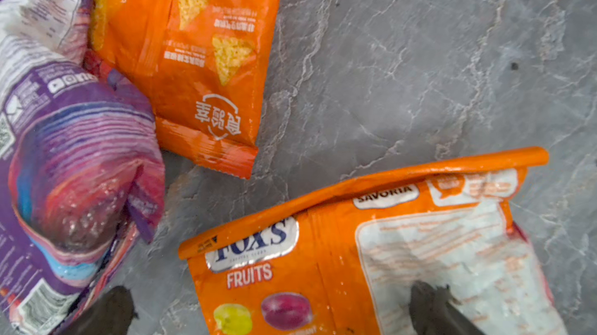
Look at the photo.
Prompt: sideways offset the purple packet at (41, 138) vs gripper
Use a full sentence.
Response: The horizontal offset in the image from the tool tip to the purple packet at (41, 138) is 75 millimetres to the left.

Prompt: sideways offset the orange multicoloured packet at (306, 273) vs gripper
Use a full sentence.
Response: The horizontal offset in the image from the tool tip to the orange multicoloured packet at (306, 273) is 14 millimetres to the right.

Prompt: fingertips to the purple packet at (41, 138), forward component along the approach axis only? Use a full sentence.
Response: The gripper's remaining advance to be level with the purple packet at (41, 138) is 23 millimetres.

